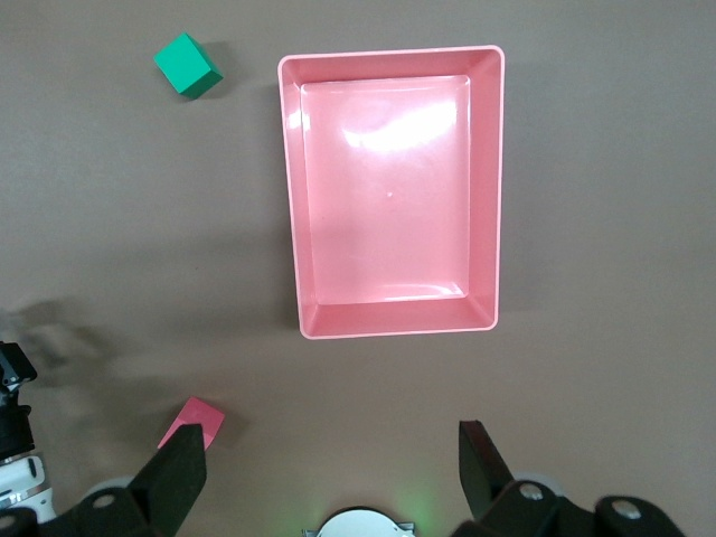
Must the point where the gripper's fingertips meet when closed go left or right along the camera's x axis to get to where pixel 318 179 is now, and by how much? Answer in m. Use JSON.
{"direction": "left", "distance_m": 0.046}

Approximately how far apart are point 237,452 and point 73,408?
260 mm

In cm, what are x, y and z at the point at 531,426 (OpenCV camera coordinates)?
(26.9, 24.6, 67.6)

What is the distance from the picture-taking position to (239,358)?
642mm

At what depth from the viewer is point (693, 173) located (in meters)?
0.579

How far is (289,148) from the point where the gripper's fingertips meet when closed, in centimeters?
37.7

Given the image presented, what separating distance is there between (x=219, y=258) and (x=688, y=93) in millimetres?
656

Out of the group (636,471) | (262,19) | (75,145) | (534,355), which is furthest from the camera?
(636,471)

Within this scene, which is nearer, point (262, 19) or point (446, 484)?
point (262, 19)

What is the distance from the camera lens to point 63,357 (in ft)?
2.093

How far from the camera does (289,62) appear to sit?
455mm

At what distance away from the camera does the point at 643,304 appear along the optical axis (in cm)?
62.5

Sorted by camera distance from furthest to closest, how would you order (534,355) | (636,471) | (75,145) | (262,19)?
(636,471) → (534,355) → (75,145) → (262,19)

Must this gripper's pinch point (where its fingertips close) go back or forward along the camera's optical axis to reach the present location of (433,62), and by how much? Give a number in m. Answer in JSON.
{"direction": "forward", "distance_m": 0.326}

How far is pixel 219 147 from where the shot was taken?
56.5 cm

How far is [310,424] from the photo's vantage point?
67.1cm

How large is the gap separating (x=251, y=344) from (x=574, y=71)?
1.874 feet

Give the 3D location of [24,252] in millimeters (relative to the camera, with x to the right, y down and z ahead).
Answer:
(-469, -25, 597)

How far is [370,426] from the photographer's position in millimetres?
673

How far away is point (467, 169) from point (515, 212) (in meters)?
0.090

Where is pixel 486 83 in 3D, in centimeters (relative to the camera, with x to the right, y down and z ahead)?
(14.5, -21.6, 49.8)

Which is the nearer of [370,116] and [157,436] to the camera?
[370,116]

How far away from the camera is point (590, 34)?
535mm

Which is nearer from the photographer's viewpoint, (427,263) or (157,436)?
(427,263)

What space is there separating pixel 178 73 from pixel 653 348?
75.1cm

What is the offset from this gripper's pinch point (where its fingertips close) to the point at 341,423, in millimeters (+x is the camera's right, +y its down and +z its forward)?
(-19, 178, 507)

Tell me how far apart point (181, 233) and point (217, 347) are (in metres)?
0.174
